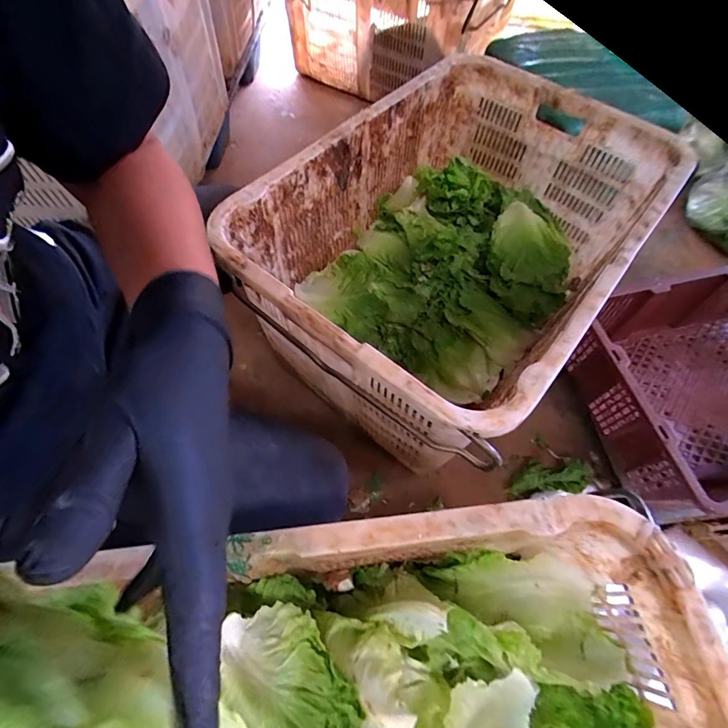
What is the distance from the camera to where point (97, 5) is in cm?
23.1

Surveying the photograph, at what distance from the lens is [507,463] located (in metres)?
0.756

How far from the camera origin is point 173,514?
145mm

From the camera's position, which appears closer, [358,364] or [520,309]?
[358,364]

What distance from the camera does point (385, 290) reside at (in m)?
0.780

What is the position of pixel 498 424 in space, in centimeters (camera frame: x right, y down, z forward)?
(13.6, 6.1, 40.1)

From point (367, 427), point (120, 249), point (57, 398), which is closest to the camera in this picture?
point (120, 249)

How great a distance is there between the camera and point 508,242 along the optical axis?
748 mm

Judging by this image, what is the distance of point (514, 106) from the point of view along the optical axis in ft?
2.822

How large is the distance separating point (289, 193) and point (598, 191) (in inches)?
25.33

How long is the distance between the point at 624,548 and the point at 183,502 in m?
0.397

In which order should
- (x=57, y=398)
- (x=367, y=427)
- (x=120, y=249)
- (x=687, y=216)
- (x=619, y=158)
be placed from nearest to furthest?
(x=120, y=249) < (x=57, y=398) < (x=367, y=427) < (x=619, y=158) < (x=687, y=216)

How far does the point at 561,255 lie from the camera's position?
682 millimetres

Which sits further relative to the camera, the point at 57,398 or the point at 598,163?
the point at 598,163

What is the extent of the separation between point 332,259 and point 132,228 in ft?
1.948

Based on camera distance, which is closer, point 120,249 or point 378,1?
point 120,249

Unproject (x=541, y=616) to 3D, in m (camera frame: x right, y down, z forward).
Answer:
(0.203, 0.289, 0.456)

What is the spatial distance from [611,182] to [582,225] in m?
0.116

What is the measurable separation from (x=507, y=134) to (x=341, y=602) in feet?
3.211

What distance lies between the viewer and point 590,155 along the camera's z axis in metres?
0.840

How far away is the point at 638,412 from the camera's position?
0.593 metres

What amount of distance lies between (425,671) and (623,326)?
0.688 metres

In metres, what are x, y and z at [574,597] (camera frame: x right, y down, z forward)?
(0.234, 0.260, 0.445)
